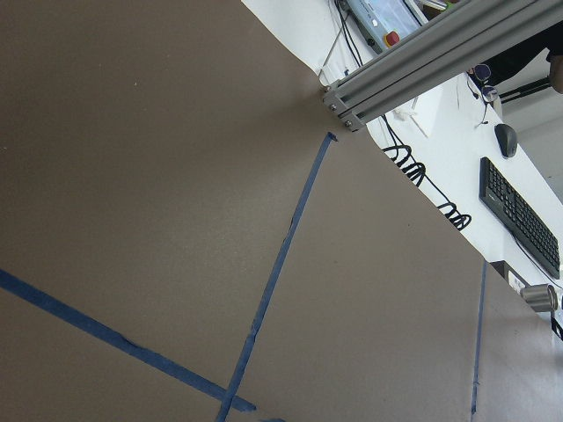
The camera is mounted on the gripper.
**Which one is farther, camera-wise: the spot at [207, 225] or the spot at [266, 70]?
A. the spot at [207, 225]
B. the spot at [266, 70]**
B.

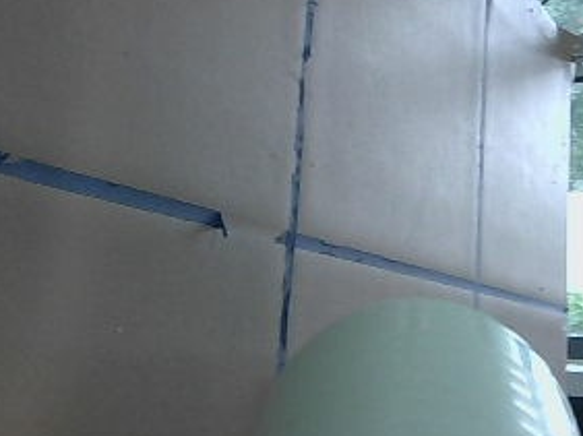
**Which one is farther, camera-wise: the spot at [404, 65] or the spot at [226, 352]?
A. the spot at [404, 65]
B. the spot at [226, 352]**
A.

